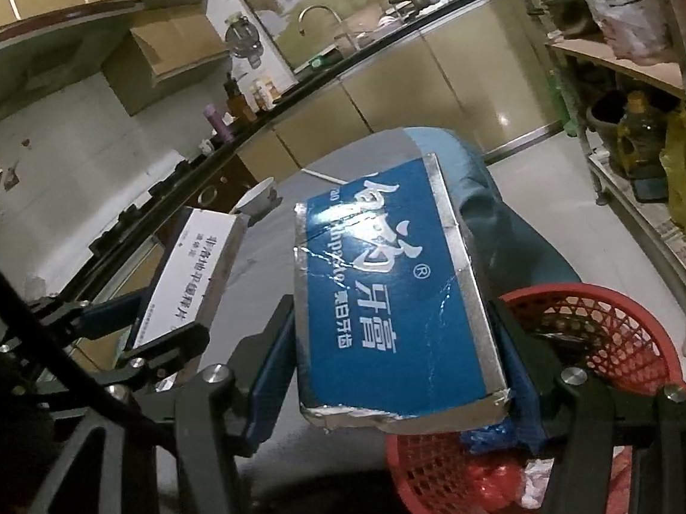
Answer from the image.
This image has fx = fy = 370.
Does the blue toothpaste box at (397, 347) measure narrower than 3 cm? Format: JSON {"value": false}
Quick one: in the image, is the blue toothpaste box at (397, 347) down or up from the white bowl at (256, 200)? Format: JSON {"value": "down"}
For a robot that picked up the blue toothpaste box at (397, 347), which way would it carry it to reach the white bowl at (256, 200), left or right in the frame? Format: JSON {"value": "left"}
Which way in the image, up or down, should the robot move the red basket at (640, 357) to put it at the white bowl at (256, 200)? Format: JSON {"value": "up"}
